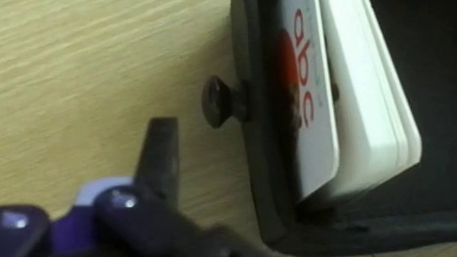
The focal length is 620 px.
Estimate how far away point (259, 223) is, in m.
0.273
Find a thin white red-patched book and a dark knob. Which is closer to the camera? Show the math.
Thin white red-patched book: pixel (355, 136), depth ≈ 21.0 cm
Dark knob: pixel (221, 97), depth ≈ 26.1 cm
Comparison: 21.0 < 26.1
Closer to the camera: thin white red-patched book
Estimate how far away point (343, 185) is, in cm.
22.1
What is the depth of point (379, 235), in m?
0.222
